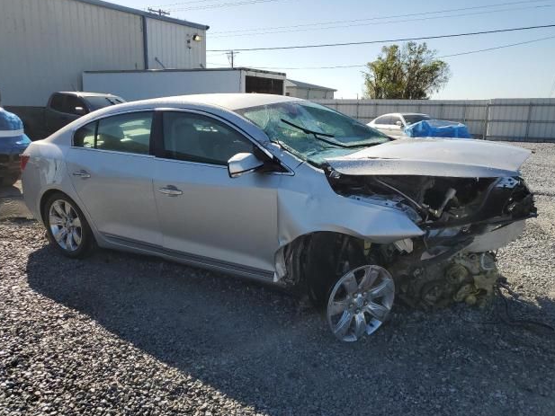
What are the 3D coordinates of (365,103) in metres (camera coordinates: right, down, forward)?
(5.45, -6.45, 28.29)

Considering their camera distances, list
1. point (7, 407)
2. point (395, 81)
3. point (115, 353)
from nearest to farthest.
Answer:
point (7, 407), point (115, 353), point (395, 81)

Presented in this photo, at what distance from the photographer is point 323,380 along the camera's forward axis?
2788 millimetres

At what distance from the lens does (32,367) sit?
2911mm

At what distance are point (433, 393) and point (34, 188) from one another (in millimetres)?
4260

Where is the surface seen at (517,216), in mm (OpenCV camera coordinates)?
(1705, 57, 3251)

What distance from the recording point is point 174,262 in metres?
4.11

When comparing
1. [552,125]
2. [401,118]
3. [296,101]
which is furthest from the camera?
[552,125]

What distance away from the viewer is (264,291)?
395 cm

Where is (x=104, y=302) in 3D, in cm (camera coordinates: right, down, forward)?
(-144, 79, 382)

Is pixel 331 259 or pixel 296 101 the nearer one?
pixel 331 259

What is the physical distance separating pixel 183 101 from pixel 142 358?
2.10 metres

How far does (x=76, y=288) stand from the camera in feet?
13.4

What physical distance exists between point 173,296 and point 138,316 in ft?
1.31

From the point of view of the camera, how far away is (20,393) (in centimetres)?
267

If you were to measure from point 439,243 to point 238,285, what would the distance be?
1800mm

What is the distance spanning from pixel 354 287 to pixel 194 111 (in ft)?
6.27

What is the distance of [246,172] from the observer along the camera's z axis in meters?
3.35

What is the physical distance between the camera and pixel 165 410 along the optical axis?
2.53 meters

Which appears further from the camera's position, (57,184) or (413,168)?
(57,184)

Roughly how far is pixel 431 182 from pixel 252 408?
187 centimetres

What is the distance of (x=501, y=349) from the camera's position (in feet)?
9.97

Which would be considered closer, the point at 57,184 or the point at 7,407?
the point at 7,407
